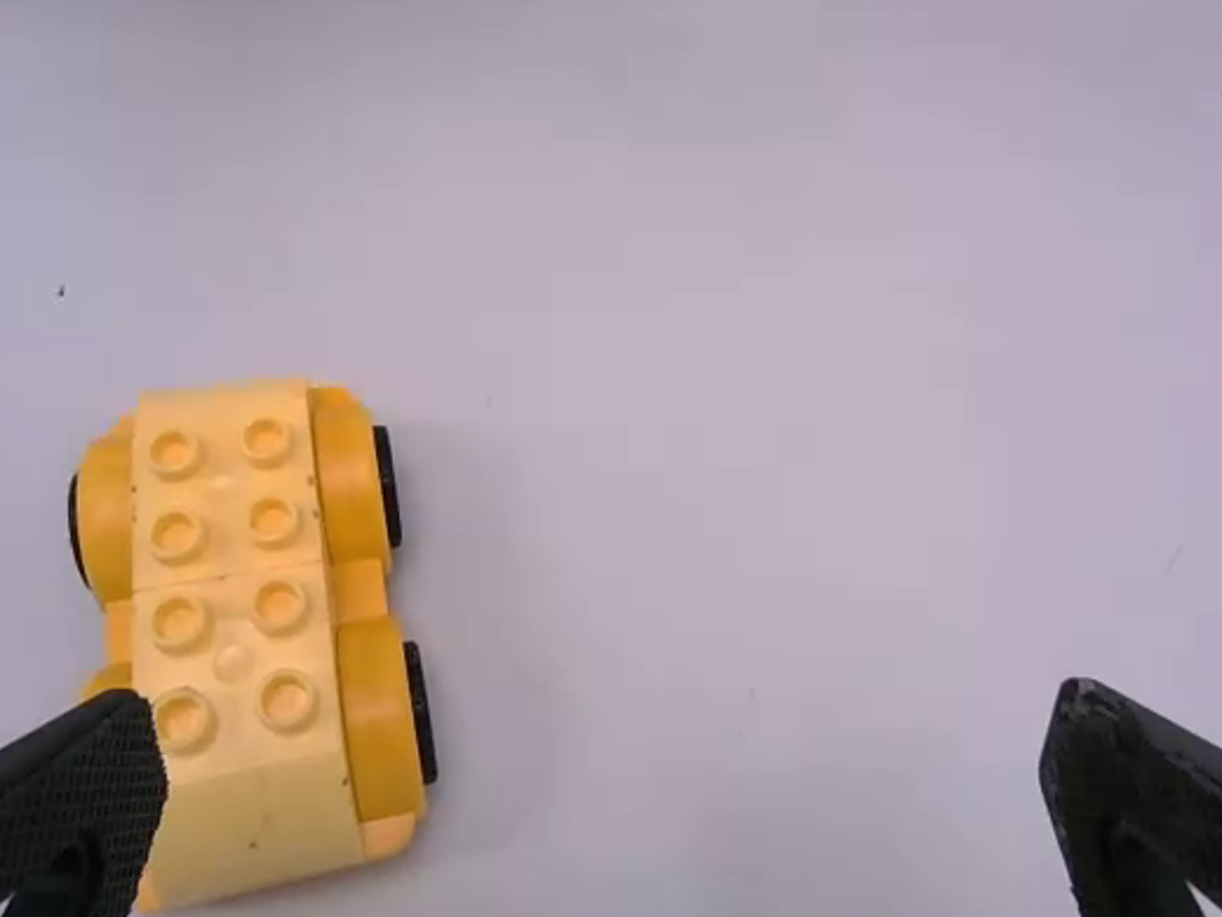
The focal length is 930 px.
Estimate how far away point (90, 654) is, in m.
0.184
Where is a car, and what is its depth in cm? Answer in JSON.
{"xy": [240, 638], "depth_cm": 15.3}
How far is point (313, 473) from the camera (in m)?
0.170
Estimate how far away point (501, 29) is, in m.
0.296
